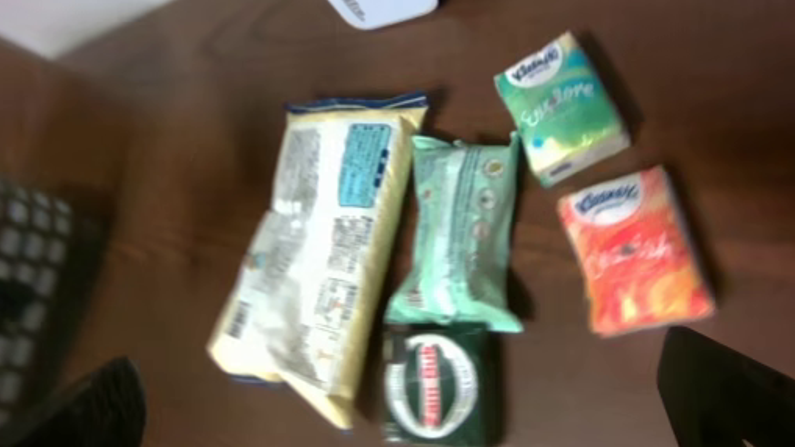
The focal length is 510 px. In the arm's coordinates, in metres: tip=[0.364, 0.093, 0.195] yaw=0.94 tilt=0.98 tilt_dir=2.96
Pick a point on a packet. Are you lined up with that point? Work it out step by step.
Packet: pixel (291, 333)
Spot straight below the gripper: (609, 410)
Gap right in the picture ≈ -0.177 m
Gap up in the picture ≈ 0.046 m
Picture right, in the arm's axes = (cos(yaw), sin(yaw)) = (cos(0.94), sin(0.94)) = (0.590, 0.808)
Picture up, in the arm's axes = (-sin(yaw), cos(yaw)) = (-0.808, 0.590)
Move = gap right · picture right + gap up · picture up = -0.177 · (0.590, 0.808) + 0.046 · (-0.808, 0.590) = (-0.142, -0.116) m
Target = tip + move = (0.364, 0.093) + (-0.142, -0.116) = (0.222, -0.023) m
Length of the move = √((-0.142)² + (-0.116)²) = 0.183 m
Lined up (within 0.02 m)? 0.183 ≥ 0.02, so no
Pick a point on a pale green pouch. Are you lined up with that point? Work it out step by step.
Pale green pouch: pixel (450, 291)
Spot straight below the gripper: (609, 410)
Gap right in the picture ≈ -0.066 m
Gap up in the picture ≈ 0.061 m
Picture right, in the arm's axes = (cos(yaw), sin(yaw)) = (cos(0.94), sin(0.94)) = (0.590, 0.808)
Picture up, in the arm's axes = (-sin(yaw), cos(yaw)) = (-0.808, 0.590)
Move = gap right · picture right + gap up · picture up = -0.066 · (0.590, 0.808) + 0.061 · (-0.808, 0.590) = (-0.088, -0.017) m
Target = tip + move = (0.364, 0.093) + (-0.088, -0.017) = (0.276, 0.076) m
Length of the move = √((-0.088)² + (-0.017)²) = 0.090 m
Lined up (within 0.02 m)? 0.090 ≥ 0.02, so no
